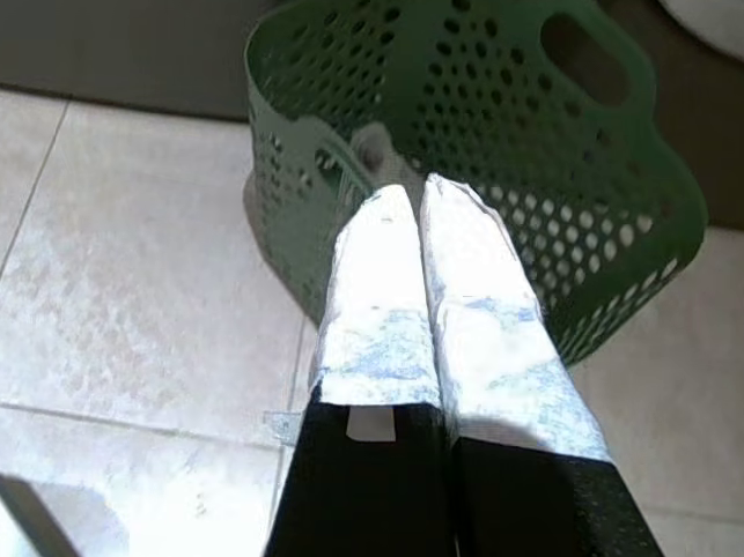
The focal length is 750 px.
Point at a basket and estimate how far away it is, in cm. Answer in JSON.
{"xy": [500, 61], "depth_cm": 73.8}
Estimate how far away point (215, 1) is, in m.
0.78
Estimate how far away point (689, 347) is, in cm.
91.0
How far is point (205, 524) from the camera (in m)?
0.72
